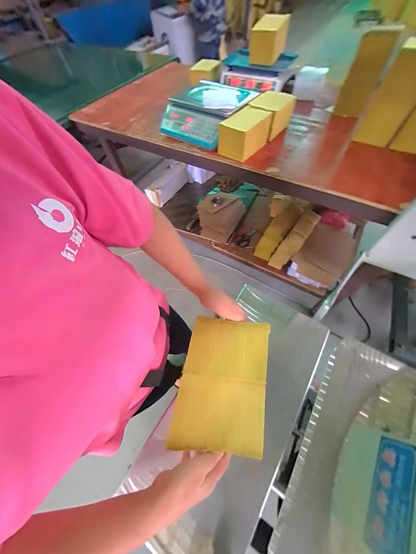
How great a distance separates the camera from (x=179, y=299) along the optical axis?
139.5 cm

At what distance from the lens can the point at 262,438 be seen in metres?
0.318

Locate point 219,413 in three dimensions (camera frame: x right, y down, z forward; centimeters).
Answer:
(2.0, 24.4, 33.7)

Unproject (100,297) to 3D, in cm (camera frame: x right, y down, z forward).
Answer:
(-11.8, 2.3, 20.7)

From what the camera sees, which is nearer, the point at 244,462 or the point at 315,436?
the point at 244,462

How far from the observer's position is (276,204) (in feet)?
3.849

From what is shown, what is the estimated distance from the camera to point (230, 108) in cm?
67.4

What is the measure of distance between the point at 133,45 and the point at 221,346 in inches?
93.76

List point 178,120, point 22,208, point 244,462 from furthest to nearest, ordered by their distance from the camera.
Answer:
point 178,120 → point 244,462 → point 22,208

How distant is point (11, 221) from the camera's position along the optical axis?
0.471 ft

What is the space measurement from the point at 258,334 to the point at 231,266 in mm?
1050

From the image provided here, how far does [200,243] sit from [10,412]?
1161 millimetres

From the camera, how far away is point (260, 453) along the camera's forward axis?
0.310m

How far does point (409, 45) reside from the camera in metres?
0.578

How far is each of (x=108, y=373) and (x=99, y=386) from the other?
1.5cm

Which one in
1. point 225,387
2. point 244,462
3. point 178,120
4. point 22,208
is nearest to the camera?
point 22,208

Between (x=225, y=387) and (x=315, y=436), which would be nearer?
(x=225, y=387)

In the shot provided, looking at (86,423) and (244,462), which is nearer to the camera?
(86,423)

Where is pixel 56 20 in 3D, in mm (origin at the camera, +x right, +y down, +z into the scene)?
(-1248, -2113, 1555)

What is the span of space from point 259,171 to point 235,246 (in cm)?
52.4

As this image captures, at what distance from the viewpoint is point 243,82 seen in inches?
35.93

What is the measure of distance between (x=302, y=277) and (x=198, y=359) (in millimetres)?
806

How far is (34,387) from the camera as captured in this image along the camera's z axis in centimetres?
14.9
